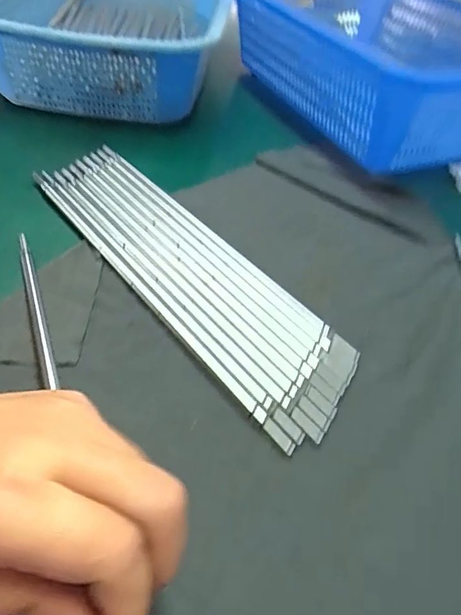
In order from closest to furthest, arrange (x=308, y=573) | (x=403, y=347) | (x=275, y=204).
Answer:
(x=308, y=573) → (x=403, y=347) → (x=275, y=204)

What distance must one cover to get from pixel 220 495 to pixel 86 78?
36.2cm

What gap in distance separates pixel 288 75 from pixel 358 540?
0.446m

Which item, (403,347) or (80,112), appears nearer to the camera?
(403,347)

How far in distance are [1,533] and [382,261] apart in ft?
0.964

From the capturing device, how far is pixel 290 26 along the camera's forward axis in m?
0.421

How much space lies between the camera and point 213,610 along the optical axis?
19.2cm

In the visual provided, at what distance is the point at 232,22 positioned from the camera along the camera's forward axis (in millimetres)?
515

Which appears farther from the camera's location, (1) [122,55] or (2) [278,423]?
(1) [122,55]

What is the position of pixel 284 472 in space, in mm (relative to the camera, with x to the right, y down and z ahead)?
(26, 78, 232)

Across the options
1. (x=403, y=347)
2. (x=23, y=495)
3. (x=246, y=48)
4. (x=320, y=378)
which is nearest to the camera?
(x=23, y=495)

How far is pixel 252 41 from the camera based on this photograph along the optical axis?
0.507 meters

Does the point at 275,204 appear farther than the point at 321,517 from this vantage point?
Yes

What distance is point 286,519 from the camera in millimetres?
218

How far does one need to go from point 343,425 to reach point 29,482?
0.541 ft

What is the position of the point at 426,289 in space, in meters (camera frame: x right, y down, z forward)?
(0.137, -0.014, 0.330)

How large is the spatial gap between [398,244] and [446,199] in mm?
99

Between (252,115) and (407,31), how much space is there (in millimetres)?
239

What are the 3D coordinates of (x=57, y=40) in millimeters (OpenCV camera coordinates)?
(-145, -225, 361)

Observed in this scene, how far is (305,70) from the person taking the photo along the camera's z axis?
1.455 ft

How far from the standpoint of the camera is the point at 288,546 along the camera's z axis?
21.1 cm

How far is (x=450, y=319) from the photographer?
31.4 cm

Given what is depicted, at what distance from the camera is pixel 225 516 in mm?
215
